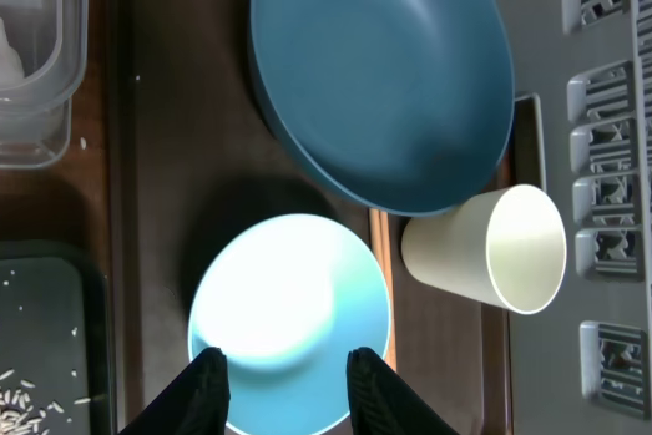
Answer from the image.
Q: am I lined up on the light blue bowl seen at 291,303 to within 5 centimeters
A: no
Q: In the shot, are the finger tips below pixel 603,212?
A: yes
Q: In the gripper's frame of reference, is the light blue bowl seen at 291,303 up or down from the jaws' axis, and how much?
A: 8.7 centimeters down
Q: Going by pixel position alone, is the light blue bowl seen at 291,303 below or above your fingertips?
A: above
